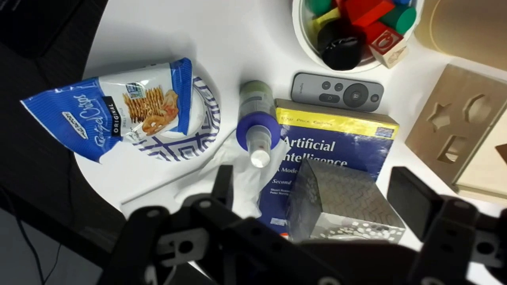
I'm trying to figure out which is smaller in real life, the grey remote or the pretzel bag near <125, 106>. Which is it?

grey remote

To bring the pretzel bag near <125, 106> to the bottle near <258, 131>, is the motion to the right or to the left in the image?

right

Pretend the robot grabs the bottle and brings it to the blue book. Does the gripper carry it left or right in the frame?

right

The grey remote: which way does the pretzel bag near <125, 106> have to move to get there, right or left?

right

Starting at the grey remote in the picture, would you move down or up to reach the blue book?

down

